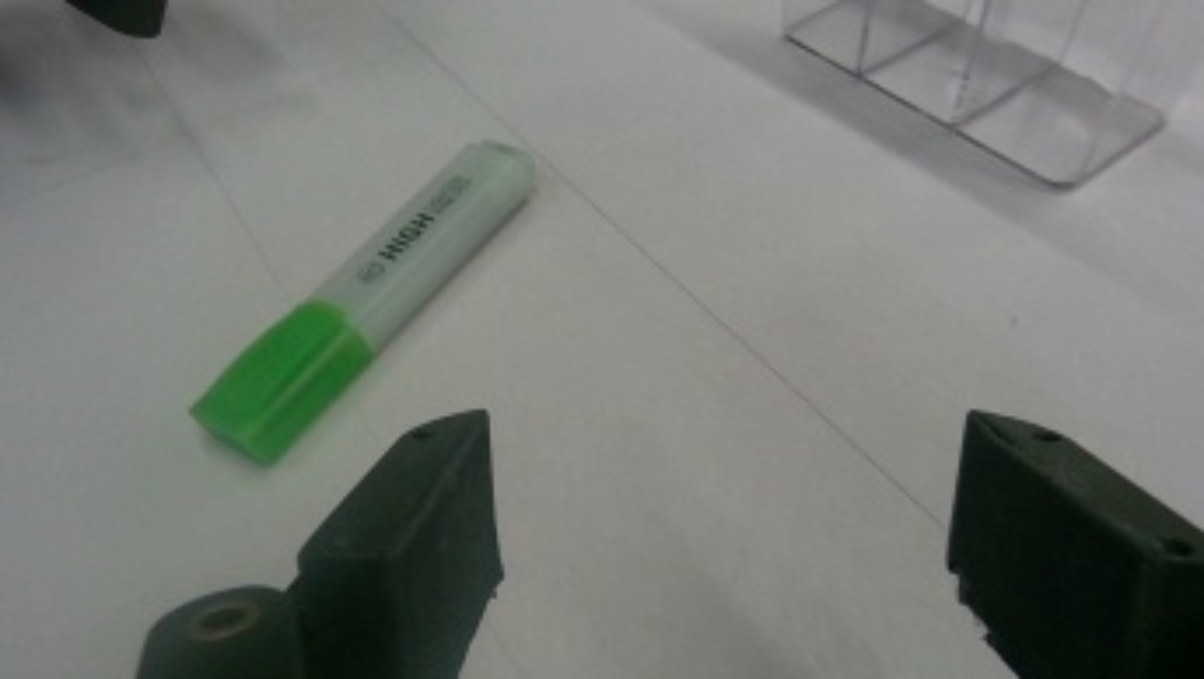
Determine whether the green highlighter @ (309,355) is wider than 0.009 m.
Yes
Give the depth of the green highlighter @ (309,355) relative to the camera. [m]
The camera is 0.189 m from the green highlighter @ (309,355).
